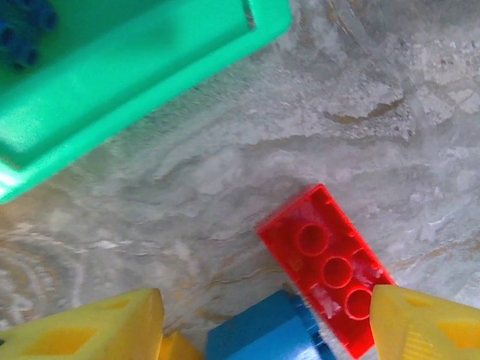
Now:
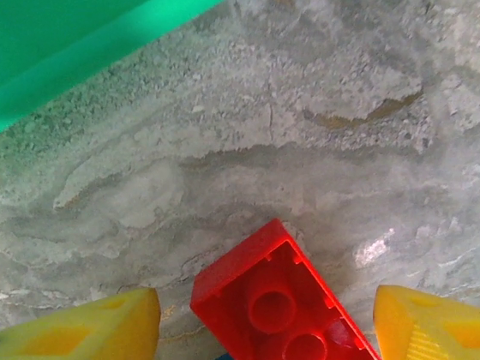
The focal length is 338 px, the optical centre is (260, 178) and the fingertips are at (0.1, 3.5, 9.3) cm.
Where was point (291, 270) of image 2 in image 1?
[325, 210]
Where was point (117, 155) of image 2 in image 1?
[198, 143]
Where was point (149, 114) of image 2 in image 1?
[220, 115]
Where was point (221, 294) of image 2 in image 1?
[278, 224]
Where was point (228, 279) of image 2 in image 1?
[282, 215]
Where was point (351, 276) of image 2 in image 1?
[364, 231]
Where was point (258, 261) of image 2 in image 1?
[302, 201]
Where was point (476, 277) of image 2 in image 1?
[458, 233]
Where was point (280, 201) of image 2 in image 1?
[310, 174]
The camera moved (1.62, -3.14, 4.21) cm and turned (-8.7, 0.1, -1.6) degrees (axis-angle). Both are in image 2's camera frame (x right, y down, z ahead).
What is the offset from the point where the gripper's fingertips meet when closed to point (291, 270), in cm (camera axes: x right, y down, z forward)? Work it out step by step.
Same point in image 1: (325, 210)
Lens distortion: small
Without the rotation = (325, 210) rotated by (8.7, -0.1, 1.6) degrees = (324, 160)
Shift in y = 160 - 270 = -110 px
Pixels from centre = 160 - 178 = -18 px
Depth = (focal length × move down - pixels from centre × move ahead) / shift = (338 × (-3.14) - (-18) × 4.21) / (-110) = (-1061.32 - (-75.78)) / (-110) = -985.54 / (-110) = 9.0 cm
Right of the camera = (x - centre x) × depth / focal length = (291 - 260) × 9.0 / 338 = 0.8 cm
Down from the camera = (y - centre y) × depth / focal length = (270 - 178) × 9.0 / 338 = 2.4 cm
From the fingertips = (right, down, depth) - fingertips = (0.8, 2.4, 9.0) - (0.1, 3.5, 9.3) = (0.7, -1.1, -0.3) cm
Between the fingers? maybe
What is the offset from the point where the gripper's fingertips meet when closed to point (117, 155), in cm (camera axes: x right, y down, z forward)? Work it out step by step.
Same point in image 1: (198, 143)
Lens distortion: small
Without the rotation = (198, 143) rotated by (8.7, -0.1, 1.6) degrees = (197, 88)
Shift in x = 197 - 117 = 80 px
Pixels from centre = 197 - 260 = -63 px
Depth = (focal length × move right - pixels from centre × move ahead) / shift = (338 × 1.62 - (-63) × 4.21) / 80 = (547.56 - (-265.23)) / 80 = 812.79 / 80 = 10.2 cm
Right of the camera = (x - centre x) × depth / focal length = (117 - 260) × 10.2 / 338 = -4.3 cm
Down from the camera = (y - centre y) × depth / focal length = (155 - 178) × 10.2 / 338 = -0.7 cm
From the fingertips = (right, down, depth) - fingertips = (-4.3, -0.7, 10.2) - (0.1, 3.5, 9.3) = (-4.4, -4.2, 0.9) cm
Between the fingers? no
